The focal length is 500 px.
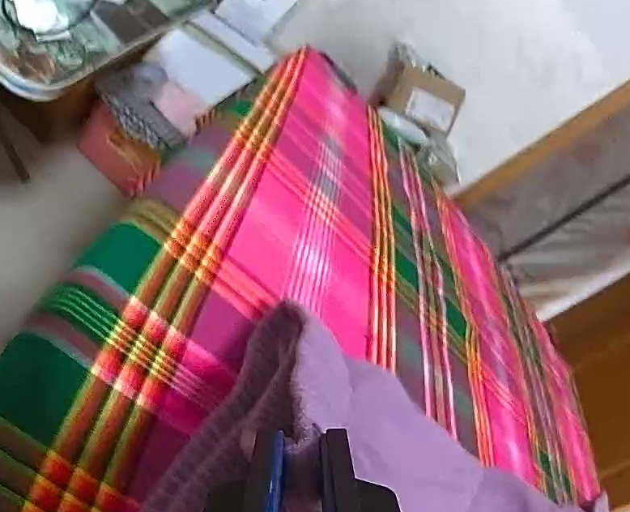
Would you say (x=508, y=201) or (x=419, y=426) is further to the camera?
(x=508, y=201)

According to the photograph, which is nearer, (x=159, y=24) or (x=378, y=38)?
(x=159, y=24)

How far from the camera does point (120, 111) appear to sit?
3.456 ft

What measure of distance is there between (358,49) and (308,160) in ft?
3.763

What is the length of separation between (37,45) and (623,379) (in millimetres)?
1859

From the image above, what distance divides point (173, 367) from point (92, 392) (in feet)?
0.132

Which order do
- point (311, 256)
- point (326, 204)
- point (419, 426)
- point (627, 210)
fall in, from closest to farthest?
1. point (419, 426)
2. point (311, 256)
3. point (326, 204)
4. point (627, 210)

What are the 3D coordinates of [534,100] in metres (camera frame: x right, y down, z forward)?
(0.666, -0.492, 1.396)

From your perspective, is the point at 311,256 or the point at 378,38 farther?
the point at 378,38

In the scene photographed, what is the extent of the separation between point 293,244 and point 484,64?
1307 mm

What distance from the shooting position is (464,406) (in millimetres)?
389

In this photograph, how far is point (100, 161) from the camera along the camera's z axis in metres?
1.185

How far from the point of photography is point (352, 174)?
47.1 cm

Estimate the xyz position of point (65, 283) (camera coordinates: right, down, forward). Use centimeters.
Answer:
(-9.8, 0.9, 18.1)

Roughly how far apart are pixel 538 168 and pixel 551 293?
1.974 ft

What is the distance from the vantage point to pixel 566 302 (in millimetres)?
2062

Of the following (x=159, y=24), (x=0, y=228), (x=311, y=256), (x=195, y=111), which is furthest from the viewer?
(x=195, y=111)

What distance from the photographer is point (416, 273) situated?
1.510 ft

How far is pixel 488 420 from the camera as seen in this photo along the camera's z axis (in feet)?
1.361

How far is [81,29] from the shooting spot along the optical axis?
1.621 feet

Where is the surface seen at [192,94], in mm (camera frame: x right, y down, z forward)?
(-311, -421, 1229)

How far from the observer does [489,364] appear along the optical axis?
48.4 centimetres

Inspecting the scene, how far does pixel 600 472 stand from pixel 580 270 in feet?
3.102
